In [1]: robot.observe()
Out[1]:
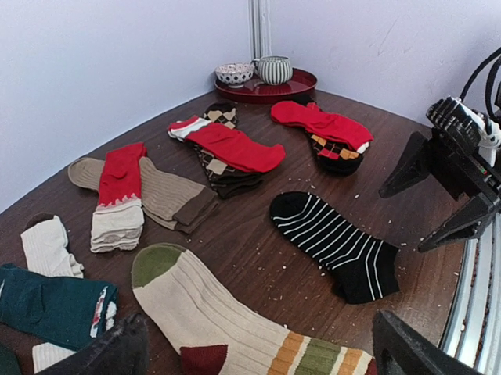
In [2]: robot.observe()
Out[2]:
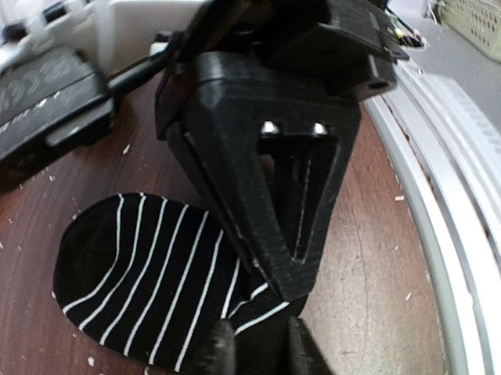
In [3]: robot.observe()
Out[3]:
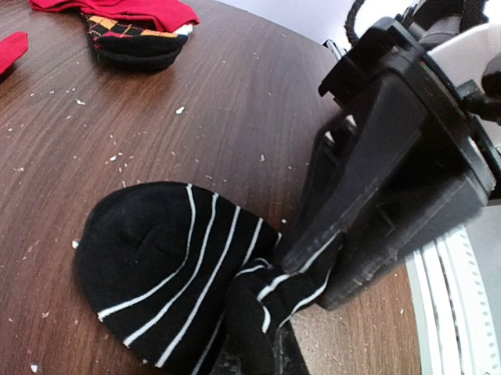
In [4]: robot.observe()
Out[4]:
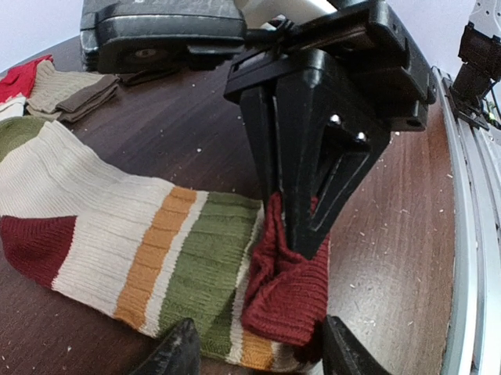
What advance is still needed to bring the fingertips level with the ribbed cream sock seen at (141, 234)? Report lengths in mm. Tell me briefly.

41 mm ahead.

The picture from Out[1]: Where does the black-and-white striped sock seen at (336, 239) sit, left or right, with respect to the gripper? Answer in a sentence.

Pretty sure it's right.

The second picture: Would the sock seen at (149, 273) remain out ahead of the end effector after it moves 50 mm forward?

no

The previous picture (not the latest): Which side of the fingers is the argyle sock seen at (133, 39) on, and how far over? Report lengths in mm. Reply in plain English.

Roughly 89 mm to the left for the argyle sock seen at (133, 39).

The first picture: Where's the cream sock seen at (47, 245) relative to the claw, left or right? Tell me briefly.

Left, judging by the image.

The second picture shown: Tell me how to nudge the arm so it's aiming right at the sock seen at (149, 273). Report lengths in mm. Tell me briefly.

52 mm to the left and 6 mm up.

